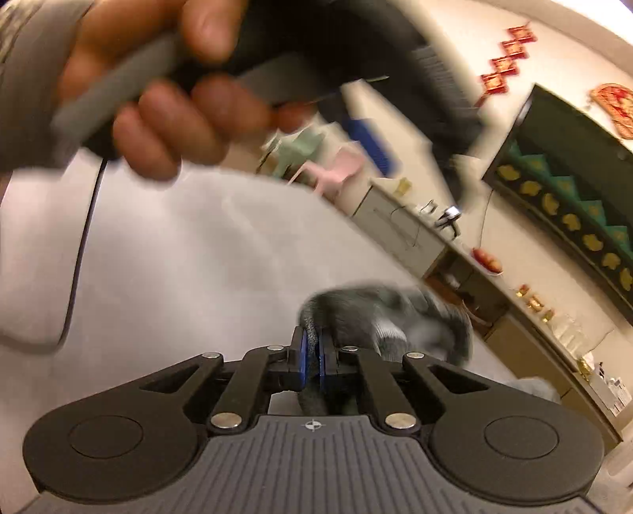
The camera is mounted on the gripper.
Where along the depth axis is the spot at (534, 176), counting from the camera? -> 1.31 m
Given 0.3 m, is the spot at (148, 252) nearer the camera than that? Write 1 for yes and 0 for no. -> 1
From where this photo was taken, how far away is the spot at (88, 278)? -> 0.18 m
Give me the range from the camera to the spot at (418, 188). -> 1.84 m
